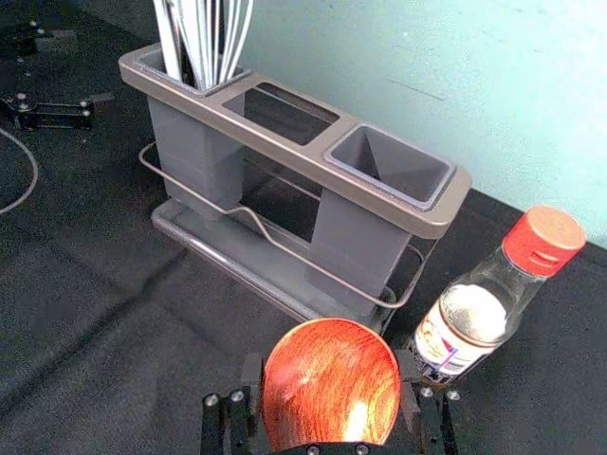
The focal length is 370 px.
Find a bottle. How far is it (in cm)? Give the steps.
Location: (475, 315)
Edges: (472, 271), (519, 321)
Apparent span = sqrt((519 - 472)^2 + (321 - 271)^2) = 69 px
Physical span ≈ 4.1 cm
Distance = focal length * physical span / apparent span = 370 * 4.1 / 69 = 22.0 cm
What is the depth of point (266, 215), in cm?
38.9
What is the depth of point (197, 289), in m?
0.32
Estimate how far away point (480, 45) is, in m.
0.61
